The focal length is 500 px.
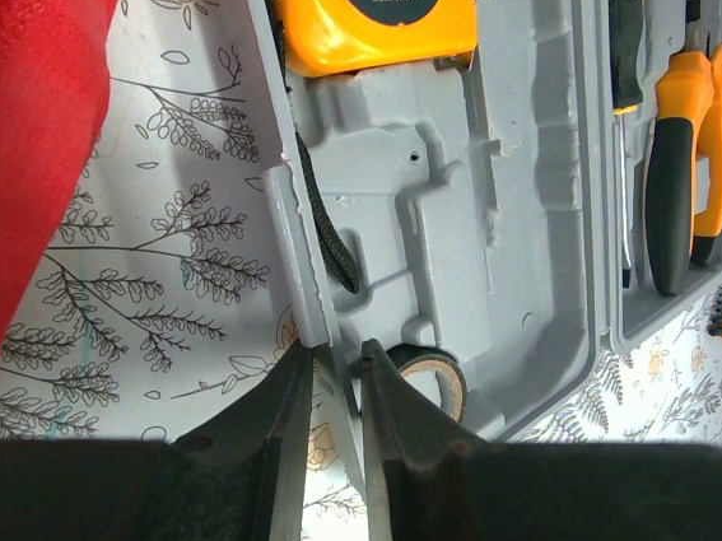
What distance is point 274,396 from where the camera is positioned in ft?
0.32

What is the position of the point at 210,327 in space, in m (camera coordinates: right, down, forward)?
(-0.042, 0.016, 0.136)

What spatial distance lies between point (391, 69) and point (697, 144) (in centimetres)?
18.2

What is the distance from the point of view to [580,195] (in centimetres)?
18.5

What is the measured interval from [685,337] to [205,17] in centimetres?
32.2

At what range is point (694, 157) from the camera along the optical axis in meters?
0.22

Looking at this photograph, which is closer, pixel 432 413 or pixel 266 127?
pixel 432 413

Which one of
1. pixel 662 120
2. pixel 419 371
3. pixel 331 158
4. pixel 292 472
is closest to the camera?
pixel 292 472

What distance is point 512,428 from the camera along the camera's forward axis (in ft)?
0.62

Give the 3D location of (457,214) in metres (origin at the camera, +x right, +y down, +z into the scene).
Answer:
(0.030, -0.018, 0.158)

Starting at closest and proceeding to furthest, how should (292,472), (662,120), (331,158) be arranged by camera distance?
(292,472) → (331,158) → (662,120)

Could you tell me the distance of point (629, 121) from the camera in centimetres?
21.0

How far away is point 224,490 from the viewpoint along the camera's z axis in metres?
0.04

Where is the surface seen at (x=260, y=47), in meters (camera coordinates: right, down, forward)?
(-0.022, -0.049, 0.110)

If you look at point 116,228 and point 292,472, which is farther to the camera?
point 116,228

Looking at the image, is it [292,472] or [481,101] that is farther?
[481,101]

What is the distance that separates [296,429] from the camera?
81mm

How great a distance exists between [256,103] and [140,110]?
28mm

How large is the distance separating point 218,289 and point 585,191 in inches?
5.32

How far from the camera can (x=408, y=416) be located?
0.09 meters

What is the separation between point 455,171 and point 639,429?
23.5 centimetres

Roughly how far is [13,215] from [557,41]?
0.17 metres

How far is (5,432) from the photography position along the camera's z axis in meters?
0.11
